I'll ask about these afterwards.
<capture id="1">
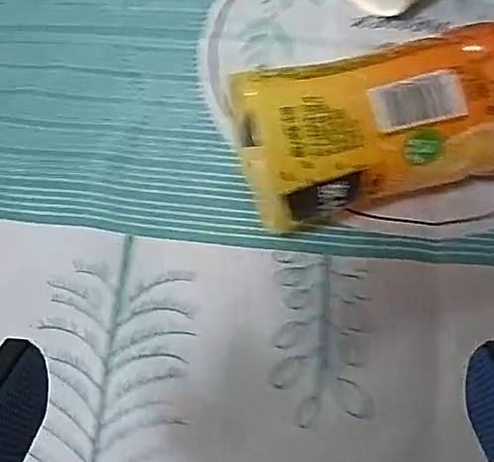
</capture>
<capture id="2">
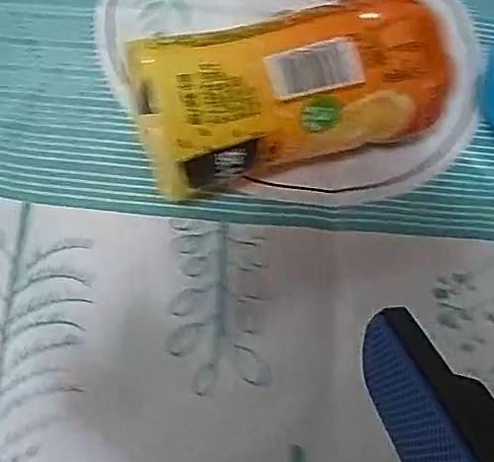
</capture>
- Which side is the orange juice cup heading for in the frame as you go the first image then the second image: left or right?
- left
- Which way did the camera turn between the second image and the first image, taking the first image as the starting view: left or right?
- right
